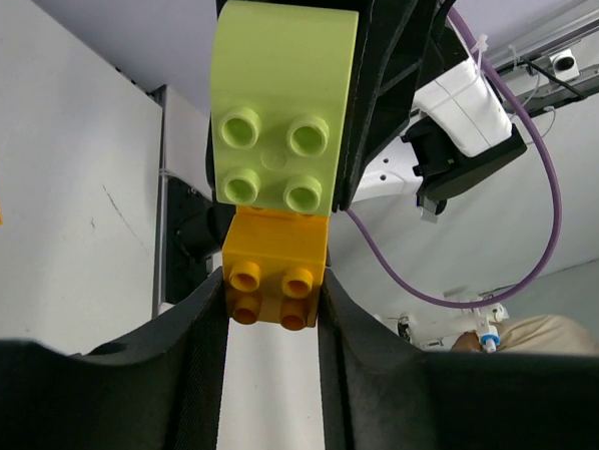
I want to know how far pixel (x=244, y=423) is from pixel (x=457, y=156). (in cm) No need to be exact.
45 centimeters.

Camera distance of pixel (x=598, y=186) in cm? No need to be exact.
142 centimeters.

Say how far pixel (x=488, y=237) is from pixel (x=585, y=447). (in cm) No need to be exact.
181 centimeters.

